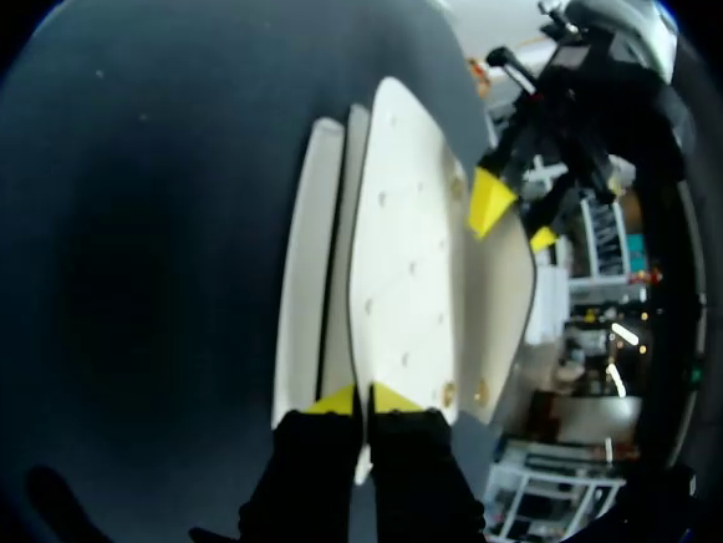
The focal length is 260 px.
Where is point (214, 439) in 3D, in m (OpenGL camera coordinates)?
(-0.073, -0.082, -0.097)

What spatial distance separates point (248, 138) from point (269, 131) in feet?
0.051

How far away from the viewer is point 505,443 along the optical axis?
7.932 feet

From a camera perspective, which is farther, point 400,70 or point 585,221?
point 585,221

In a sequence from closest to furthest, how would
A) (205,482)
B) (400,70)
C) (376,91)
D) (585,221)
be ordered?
(205,482) → (376,91) → (400,70) → (585,221)

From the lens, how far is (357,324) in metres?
0.104

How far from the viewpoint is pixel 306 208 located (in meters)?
0.145

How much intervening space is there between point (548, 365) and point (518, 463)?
5.901 ft

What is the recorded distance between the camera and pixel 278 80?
14.0cm

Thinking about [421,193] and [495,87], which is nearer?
[421,193]

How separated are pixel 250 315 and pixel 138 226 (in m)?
0.072

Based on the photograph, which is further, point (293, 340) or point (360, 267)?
point (293, 340)

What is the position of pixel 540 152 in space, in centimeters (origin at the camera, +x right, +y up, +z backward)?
(11.6, 7.9, -13.1)

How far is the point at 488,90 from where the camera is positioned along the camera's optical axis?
99.56 inches

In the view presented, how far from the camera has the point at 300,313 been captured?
0.446ft

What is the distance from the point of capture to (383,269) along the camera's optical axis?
12.0 centimetres

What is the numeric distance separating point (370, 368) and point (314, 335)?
39mm

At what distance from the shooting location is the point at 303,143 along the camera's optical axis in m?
0.152

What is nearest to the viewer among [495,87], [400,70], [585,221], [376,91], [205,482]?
[205,482]

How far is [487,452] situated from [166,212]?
511mm

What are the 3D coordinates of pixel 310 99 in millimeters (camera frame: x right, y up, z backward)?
(-36, 124, -158)

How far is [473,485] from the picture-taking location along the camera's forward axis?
0.303 meters

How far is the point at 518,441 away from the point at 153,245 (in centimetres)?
361.5
